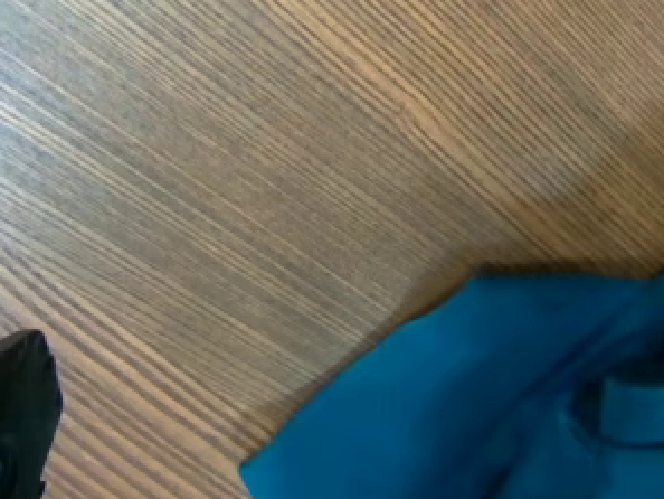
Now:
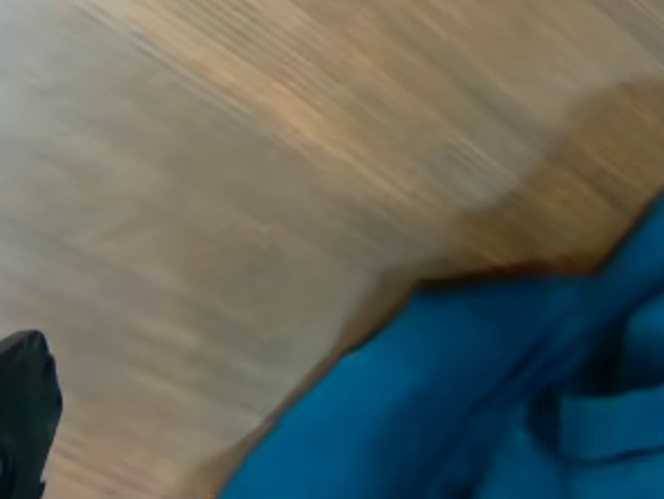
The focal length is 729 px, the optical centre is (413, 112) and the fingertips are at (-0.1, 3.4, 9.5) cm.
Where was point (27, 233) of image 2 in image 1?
[175, 194]
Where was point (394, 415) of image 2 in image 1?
[446, 384]
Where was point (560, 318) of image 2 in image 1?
[616, 313]
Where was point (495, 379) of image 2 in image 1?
[546, 366]
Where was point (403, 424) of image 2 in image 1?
[453, 394]
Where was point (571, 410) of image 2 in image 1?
[615, 392]
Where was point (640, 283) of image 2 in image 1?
out of view
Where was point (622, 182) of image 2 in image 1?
out of view
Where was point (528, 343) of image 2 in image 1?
[582, 334]
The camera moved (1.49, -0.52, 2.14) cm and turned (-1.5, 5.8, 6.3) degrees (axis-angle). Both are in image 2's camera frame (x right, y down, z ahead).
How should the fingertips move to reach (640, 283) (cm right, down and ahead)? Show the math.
Match in image 1: out of view, so can't triangulate
Depth ≈ 27.4 cm
Right of the camera = (x - centre x) × depth / focal length = (640 - 413) × 27.4 / 729 = 8.5 cm
Down from the camera = (y - centre y) × depth / focal length = (283 - 112) × 27.4 / 729 = 6.4 cm
Offset = (right, down, depth) - fingertips = (8.5, 6.4, 27.4) - (-0.1, 3.4, 9.5) = (8.6, 3.0, 17.9) cm
If I closed now, would that point be between the fingertips? no
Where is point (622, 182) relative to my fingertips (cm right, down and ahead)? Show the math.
Match in image 1: out of view, so can't triangulate
Depth ≈ 27.4 cm
Right of the camera = (x - centre x) × depth / focal length = (622 - 413) × 27.4 / 729 = 7.9 cm
Down from the camera = (y - centre y) × depth / focal length = (182 - 112) × 27.4 / 729 = 2.6 cm
Offset = (right, down, depth) - fingertips = (7.9, 2.6, 27.4) - (-0.1, 3.4, 9.5) = (8.0, -0.8, 17.9) cm
If I closed now, would that point be between the fingertips? no
